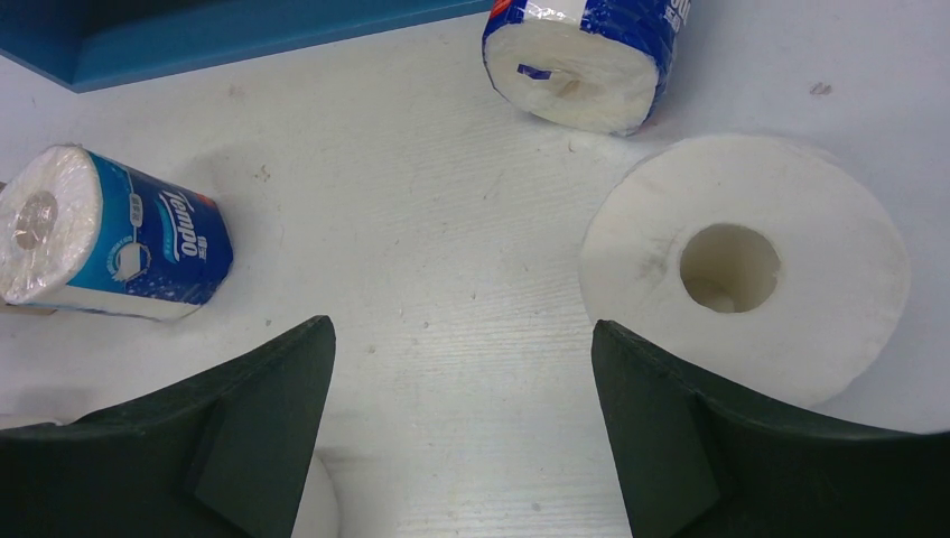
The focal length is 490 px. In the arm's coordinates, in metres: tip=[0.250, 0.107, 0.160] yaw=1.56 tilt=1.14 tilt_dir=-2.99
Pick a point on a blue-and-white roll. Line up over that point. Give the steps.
Blue-and-white roll: pixel (112, 235)
Going straight down, the gripper lands at: (552, 356)
Error right in the picture ≈ -0.262 m
Error up in the picture ≈ 0.075 m
Picture right, in the arm's axes = (cos(yaw), sin(yaw)) = (cos(1.56), sin(1.56)) = (0.011, 1.000)
Picture up, in the arm's axes = (-sin(yaw), cos(yaw)) = (-1.000, 0.011)
Move = error right · picture right + error up · picture up = -0.262 · (0.011, 1.000) + 0.075 · (-1.000, 0.011) = (-0.078, -0.261) m
Target = tip + move = (0.250, 0.107) + (-0.078, -0.261) = (0.172, -0.154) m
Length of the move = √((-0.078)² + (-0.261)²) = 0.272 m
Lined up before the move (within 0.02 m)? 0.272 ≥ 0.02, so no
